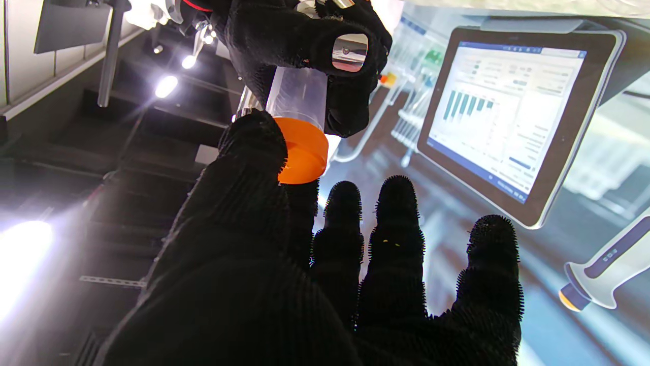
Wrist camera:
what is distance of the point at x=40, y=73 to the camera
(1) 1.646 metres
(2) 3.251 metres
2

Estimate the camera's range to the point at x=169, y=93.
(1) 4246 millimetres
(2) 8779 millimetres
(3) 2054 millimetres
1

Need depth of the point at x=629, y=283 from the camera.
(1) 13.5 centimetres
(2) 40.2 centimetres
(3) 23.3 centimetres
2

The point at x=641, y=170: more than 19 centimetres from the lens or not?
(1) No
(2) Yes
2

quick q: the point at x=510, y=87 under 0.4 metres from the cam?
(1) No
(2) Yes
1

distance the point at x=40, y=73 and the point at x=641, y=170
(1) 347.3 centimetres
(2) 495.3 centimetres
2

